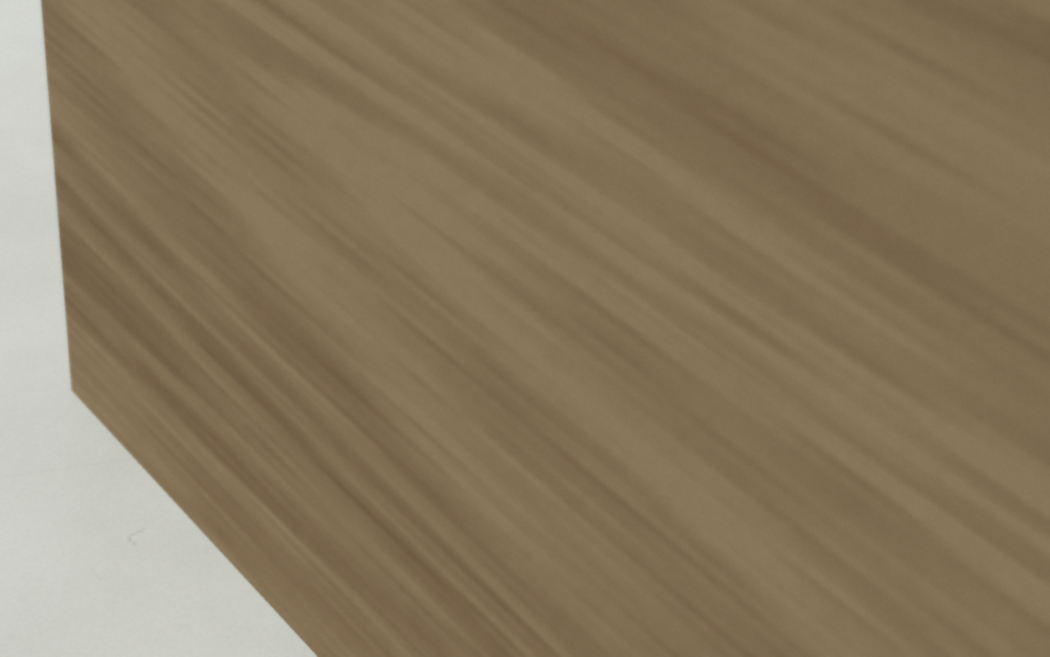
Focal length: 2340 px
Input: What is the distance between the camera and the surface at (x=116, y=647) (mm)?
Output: 352 mm.
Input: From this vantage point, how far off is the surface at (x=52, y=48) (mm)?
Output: 376 mm.
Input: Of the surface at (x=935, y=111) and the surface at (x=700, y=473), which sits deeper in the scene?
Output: The surface at (x=700, y=473).
